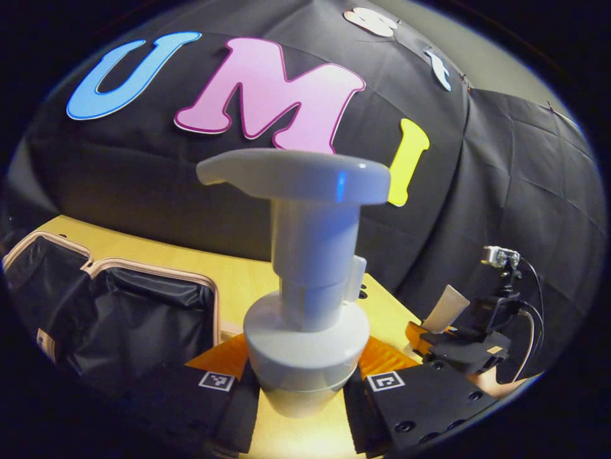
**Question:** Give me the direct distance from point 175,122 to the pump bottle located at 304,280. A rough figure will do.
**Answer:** ~43 centimeters

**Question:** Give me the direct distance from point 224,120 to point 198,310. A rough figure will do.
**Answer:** ~40 centimeters

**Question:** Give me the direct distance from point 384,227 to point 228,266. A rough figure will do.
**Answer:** ~47 centimeters

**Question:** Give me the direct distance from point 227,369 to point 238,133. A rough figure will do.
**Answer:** ~42 centimeters

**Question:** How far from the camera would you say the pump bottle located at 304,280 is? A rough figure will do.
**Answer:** ~6 centimeters

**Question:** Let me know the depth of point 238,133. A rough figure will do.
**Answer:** ~36 centimeters

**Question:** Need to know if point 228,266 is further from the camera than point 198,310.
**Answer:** yes

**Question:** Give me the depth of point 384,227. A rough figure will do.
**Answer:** ~62 centimeters

